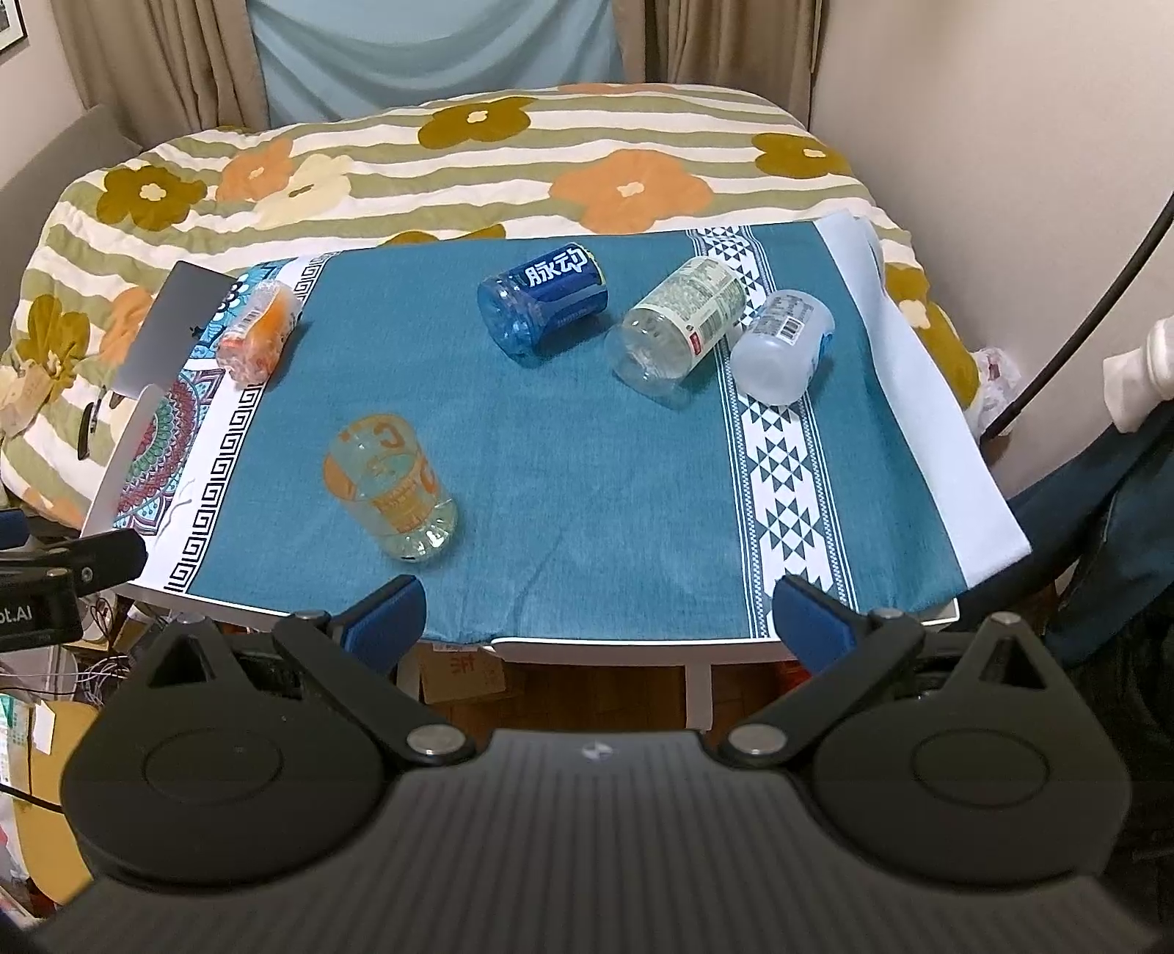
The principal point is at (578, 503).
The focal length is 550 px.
(1) What is the camera-relative position of the pale printed label, in millimetres, with the axes x right, y up, z backward?
Solution: (58, 80, -361)
